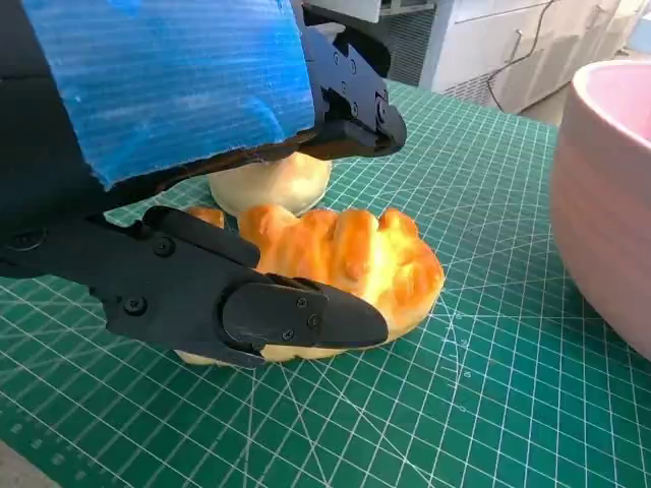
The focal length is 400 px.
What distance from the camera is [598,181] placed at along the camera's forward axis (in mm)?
137

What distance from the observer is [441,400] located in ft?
0.494

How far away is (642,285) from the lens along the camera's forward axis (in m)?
0.135

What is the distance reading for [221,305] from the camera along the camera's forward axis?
84mm

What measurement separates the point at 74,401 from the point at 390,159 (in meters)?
0.241

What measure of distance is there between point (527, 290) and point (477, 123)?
0.224 m

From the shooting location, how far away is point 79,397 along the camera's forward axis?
0.135m

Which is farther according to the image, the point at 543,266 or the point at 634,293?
the point at 543,266

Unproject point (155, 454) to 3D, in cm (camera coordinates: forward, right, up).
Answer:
(12.4, -5.3, -6.5)

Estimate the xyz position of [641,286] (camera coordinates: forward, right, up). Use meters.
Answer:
(0.136, 0.109, -0.014)

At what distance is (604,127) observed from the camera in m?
0.129

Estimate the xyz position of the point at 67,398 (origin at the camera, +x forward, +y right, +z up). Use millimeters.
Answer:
(134, -87, -51)

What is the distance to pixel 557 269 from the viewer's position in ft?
0.724

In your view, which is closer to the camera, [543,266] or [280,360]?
[280,360]

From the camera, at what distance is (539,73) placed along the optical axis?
1756 millimetres

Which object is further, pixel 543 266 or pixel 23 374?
pixel 543 266

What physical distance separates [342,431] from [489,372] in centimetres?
6.8

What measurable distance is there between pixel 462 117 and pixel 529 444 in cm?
31.6

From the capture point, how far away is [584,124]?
0.140 meters

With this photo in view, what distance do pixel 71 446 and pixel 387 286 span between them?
0.383ft

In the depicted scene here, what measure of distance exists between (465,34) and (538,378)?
50.92 inches
